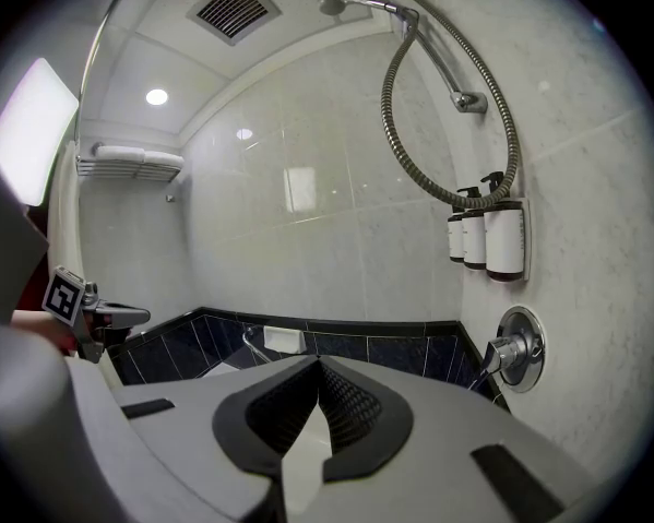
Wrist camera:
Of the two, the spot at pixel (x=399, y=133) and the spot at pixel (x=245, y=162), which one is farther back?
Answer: spot at pixel (x=245, y=162)
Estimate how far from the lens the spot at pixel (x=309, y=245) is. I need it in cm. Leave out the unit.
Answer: 61.4
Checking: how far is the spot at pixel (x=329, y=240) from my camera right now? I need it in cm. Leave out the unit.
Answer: 58.5
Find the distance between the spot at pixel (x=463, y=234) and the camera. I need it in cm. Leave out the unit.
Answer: 29.2
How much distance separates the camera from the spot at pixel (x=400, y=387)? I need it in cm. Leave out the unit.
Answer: 6.1
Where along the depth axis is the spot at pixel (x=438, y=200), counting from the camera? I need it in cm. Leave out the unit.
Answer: 44.1
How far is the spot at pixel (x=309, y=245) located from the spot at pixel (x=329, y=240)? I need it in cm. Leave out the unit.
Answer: 8.0
